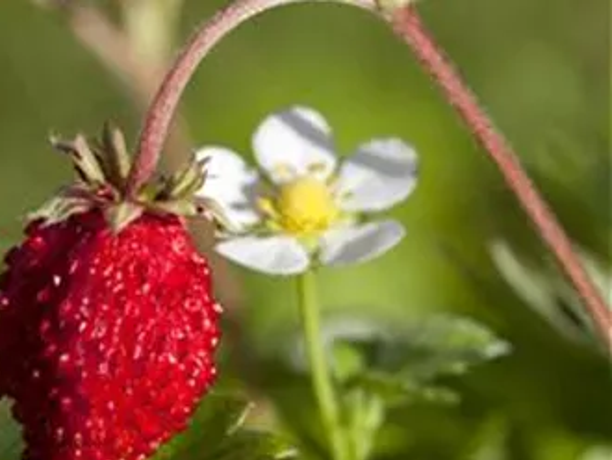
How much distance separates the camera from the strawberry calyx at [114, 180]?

10.2 in

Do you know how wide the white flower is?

0.6 in

